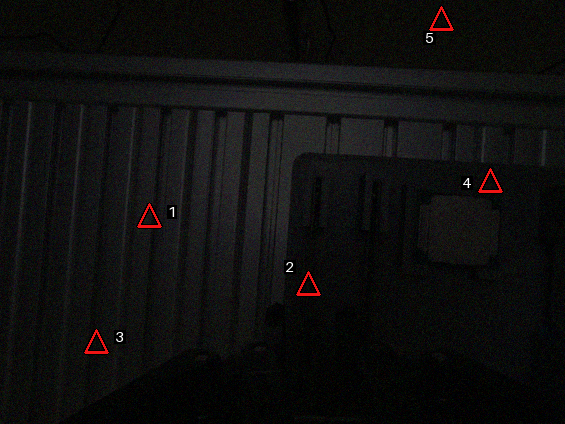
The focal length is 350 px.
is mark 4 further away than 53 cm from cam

No

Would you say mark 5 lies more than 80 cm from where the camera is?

Yes

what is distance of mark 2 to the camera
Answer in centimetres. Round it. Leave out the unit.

23

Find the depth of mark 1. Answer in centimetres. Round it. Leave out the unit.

25

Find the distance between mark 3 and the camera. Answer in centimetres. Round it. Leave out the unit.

24

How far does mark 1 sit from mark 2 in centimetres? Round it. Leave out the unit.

12

